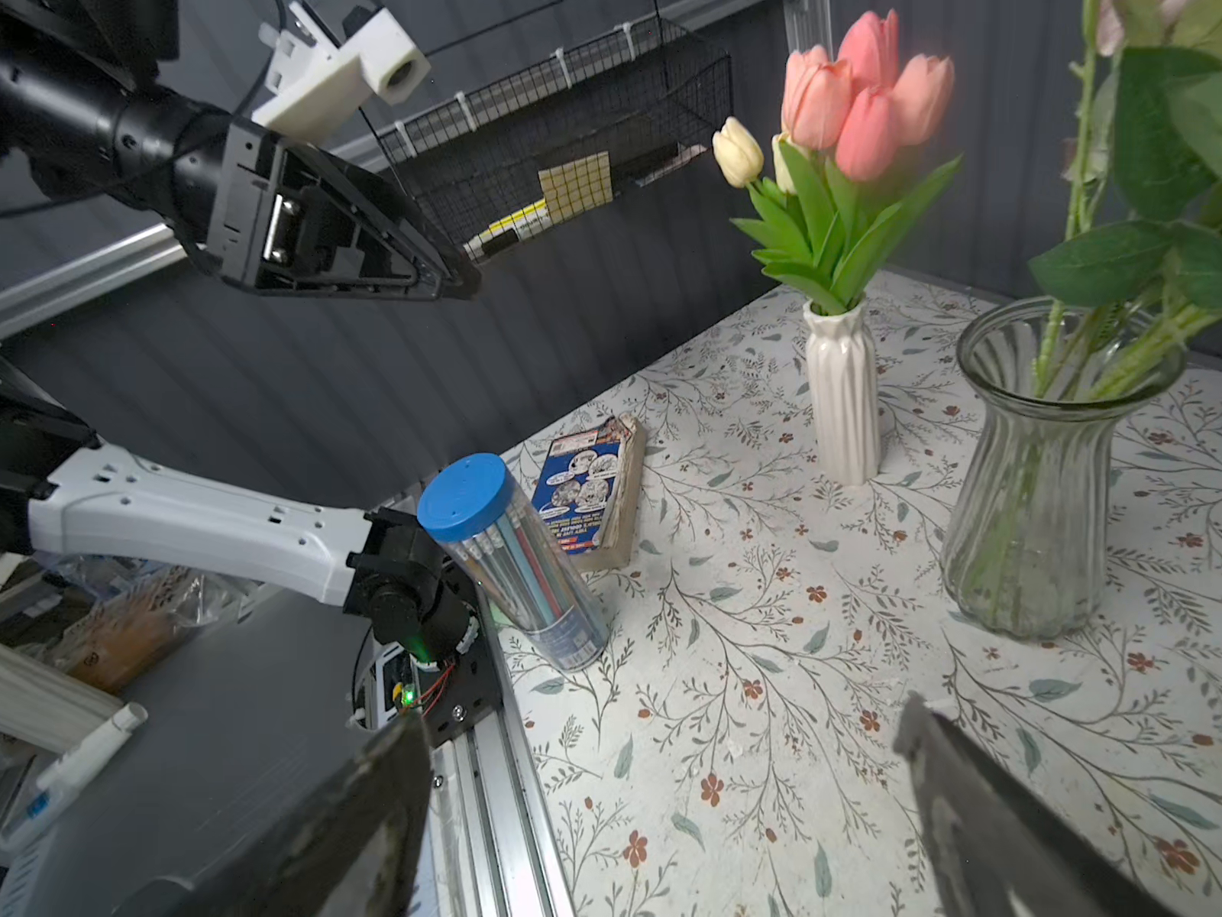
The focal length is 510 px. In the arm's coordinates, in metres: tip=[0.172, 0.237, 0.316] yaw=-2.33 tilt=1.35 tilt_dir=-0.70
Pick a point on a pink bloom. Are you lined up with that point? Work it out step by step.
Pink bloom: at (924, 84)
Where the gripper would land, going straight down: below the picture
Error right in the picture ≈ 0.152 m
Error up in the picture ≈ 0.315 m
Picture right, in the arm's axes = (cos(yaw), sin(yaw)) = (cos(-2.33), sin(-2.33)) = (-0.688, -0.725)
Picture up, in the arm's axes = (-sin(yaw), cos(yaw)) = (0.725, -0.688)
Move = error right · picture right + error up · picture up = 0.152 · (-0.688, -0.725) + 0.315 · (0.725, -0.688) = (0.124, -0.327) m
Target = tip + move = (0.172, 0.237) + (0.124, -0.327) = (0.296, -0.090) m
Distance to move = √(0.124² + (-0.327)²) = 0.350 m
Lined up (within 0.02 m)? 0.350 ≥ 0.02, so no
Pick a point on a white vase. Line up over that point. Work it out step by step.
White vase: at (838, 348)
Where the gripper would land, going straight down: below the picture
Error right in the picture ≈ 0.096 m
Error up in the picture ≈ 0.338 m
Picture right, in the arm's axes = (cos(yaw), sin(yaw)) = (cos(-2.33), sin(-2.33)) = (-0.688, -0.725)
Picture up, in the arm's axes = (-sin(yaw), cos(yaw)) = (0.725, -0.688)
Move = error right · picture right + error up · picture up = 0.096 · (-0.688, -0.725) + 0.338 · (0.725, -0.688) = (0.179, -0.302) m
Target = tip + move = (0.172, 0.237) + (0.179, -0.302) = (0.351, -0.065) m
Distance to move = √(0.179² + (-0.302)²) = 0.351 m
Lined up before moving (within 0.02 m)? 0.351 ≥ 0.02, so no
